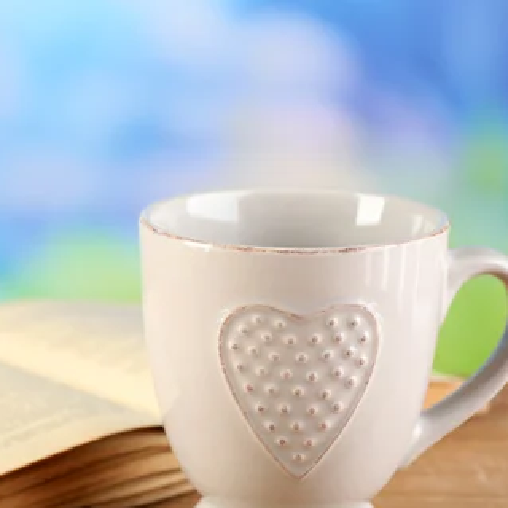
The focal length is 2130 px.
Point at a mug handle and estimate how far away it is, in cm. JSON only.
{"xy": [494, 362], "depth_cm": 63.5}
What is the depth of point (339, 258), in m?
0.58
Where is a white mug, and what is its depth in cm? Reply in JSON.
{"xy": [303, 375], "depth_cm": 59.1}
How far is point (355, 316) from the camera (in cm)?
58.9
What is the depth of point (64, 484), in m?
0.66
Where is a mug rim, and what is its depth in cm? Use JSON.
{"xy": [292, 191], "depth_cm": 65.9}
